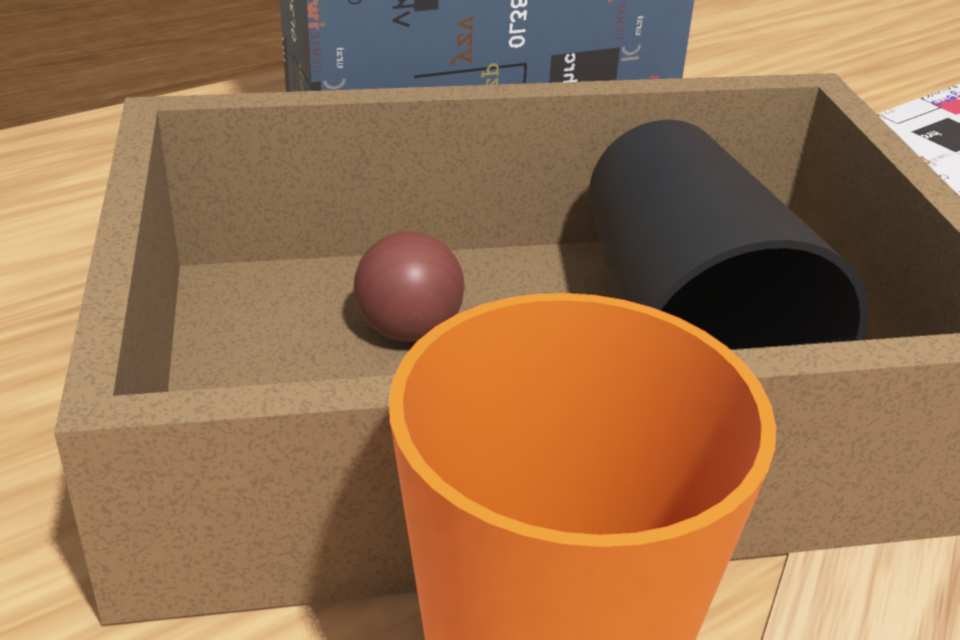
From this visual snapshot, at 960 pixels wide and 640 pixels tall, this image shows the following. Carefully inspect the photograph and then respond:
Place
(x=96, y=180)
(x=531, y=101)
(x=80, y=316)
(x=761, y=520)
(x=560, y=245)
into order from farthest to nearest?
(x=96, y=180) > (x=560, y=245) > (x=531, y=101) > (x=761, y=520) > (x=80, y=316)

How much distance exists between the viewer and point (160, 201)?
0.425 m

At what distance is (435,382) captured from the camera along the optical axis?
0.264m

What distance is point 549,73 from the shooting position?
1.738ft

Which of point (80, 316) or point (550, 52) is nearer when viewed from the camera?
point (80, 316)

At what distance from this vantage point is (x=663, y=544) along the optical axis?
0.694ft

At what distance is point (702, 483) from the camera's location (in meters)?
0.271

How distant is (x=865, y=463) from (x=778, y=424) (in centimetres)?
3.7

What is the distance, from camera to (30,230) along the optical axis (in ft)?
1.653

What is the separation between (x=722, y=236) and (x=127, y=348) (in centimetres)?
18.8

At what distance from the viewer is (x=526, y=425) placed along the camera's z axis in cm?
29.1

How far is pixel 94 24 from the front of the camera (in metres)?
3.092

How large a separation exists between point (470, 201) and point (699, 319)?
11.2cm

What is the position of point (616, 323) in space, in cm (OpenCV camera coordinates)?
(3.4, 0.1, 27.5)

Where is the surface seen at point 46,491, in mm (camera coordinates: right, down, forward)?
(-145, 57, 373)

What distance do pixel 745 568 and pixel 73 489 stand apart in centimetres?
20.5

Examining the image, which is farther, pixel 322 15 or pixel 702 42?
pixel 702 42
